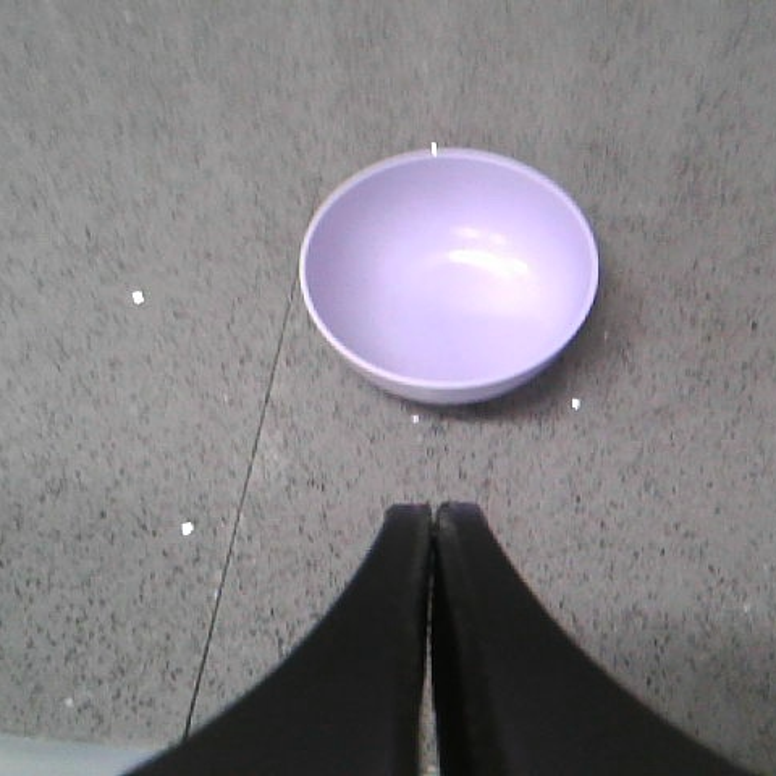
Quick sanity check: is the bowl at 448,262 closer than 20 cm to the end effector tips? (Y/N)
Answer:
N
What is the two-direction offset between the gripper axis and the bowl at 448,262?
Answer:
1.0 cm right, then 2.8 cm down
